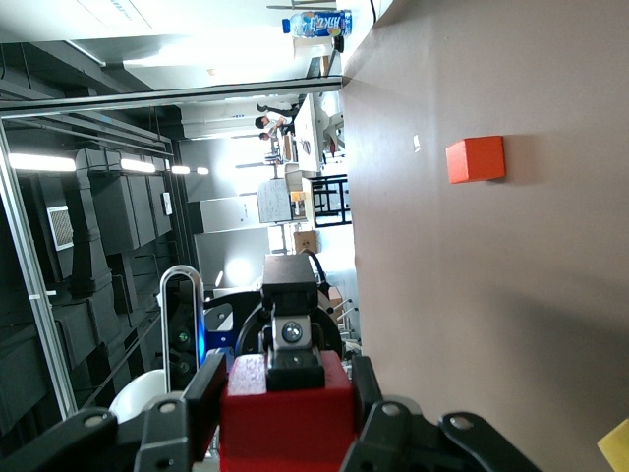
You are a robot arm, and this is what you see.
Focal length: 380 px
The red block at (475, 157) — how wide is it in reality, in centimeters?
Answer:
~6.7 cm
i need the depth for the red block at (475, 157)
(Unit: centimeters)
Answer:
~45.5 cm
